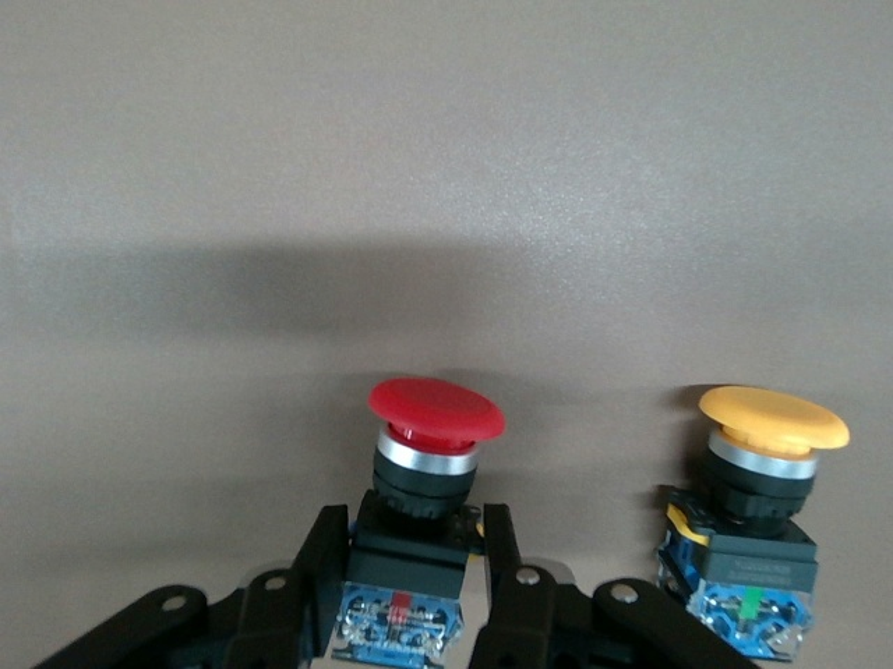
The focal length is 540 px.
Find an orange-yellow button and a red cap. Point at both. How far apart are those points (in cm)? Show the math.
Orange-yellow button: pixel (773, 424), depth ~ 14.7 cm
Red cap: pixel (436, 414), depth ~ 14.4 cm
Offset across the image ~ 9.2 cm
Depth offset = 14.7 - 14.4 = 0.3 cm
Total distance = sqrt(offset across the image**2 + depth offset**2) = sqrt(9.2**2 + 0.3**2) = 9.2 cm
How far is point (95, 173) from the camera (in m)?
0.162
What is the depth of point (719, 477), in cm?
15.6
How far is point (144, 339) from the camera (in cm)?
17.0
